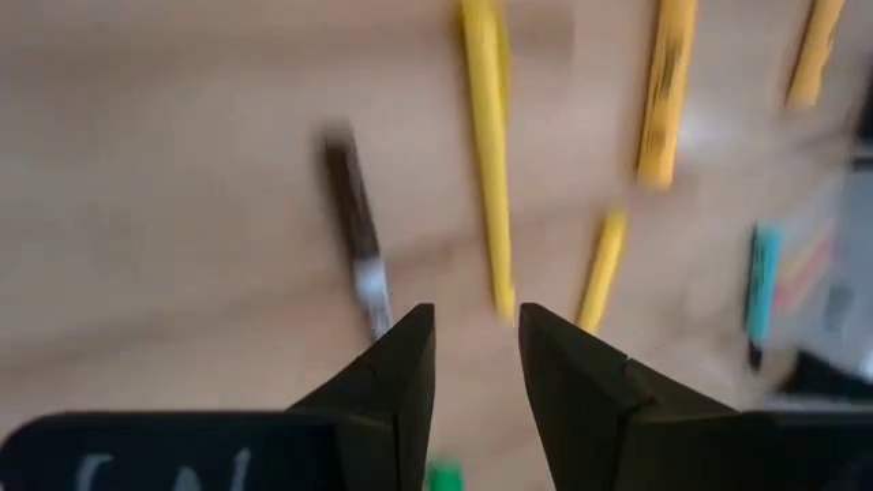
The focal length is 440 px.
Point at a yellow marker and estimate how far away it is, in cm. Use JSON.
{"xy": [671, 55], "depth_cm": 22.2}
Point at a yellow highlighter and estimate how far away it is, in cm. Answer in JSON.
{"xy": [610, 244], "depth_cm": 24.0}
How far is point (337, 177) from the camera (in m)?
0.143
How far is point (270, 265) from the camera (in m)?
0.145
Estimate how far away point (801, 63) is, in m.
0.337
